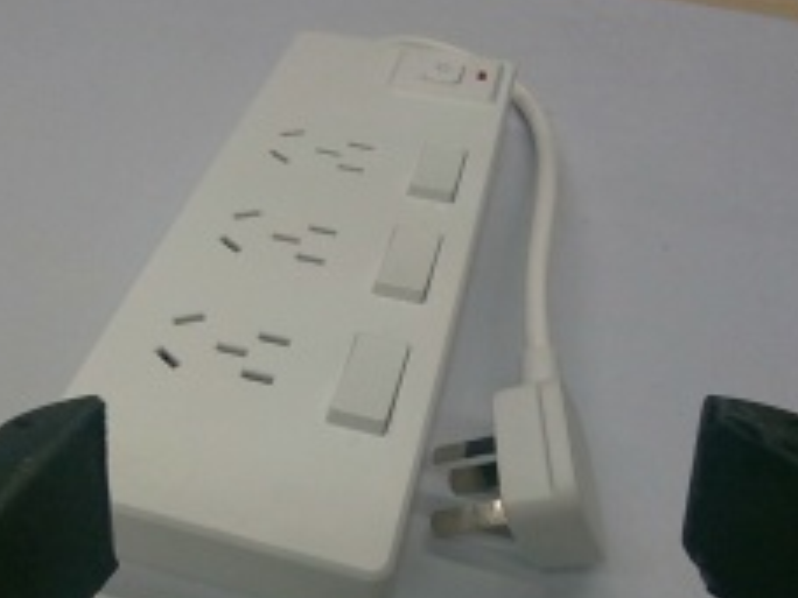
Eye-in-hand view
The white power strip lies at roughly 18.9 cm from the camera.
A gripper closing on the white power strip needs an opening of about 8.4 cm.
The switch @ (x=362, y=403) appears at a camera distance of 17.7 cm.
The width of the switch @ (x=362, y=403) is 1.3 cm.
